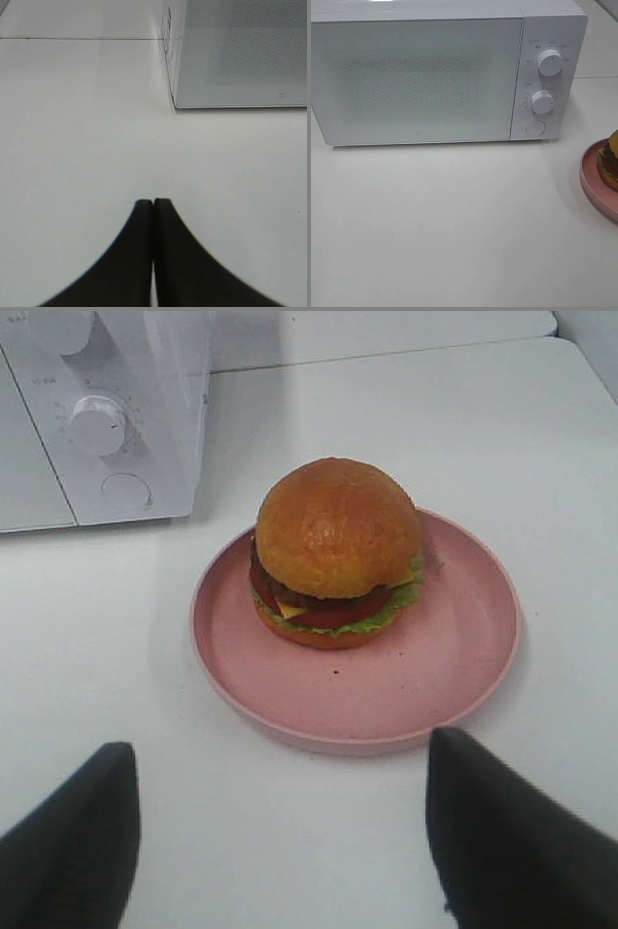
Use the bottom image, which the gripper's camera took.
For a straight-on approach to the white microwave at (x=3, y=417), shift the end effector 6.9 inches to the left and 1.4 inches up.
The distance separating the pink round plate at (x=402, y=687) from the fingertips is 11.9 inches.
The remaining forward travel before the fingers are even with the white microwave at (x=3, y=417) is 14.9 inches.
With respect to the gripper tips, the lateral displacement of the burger at (x=334, y=551) is 1.5 inches to the right.
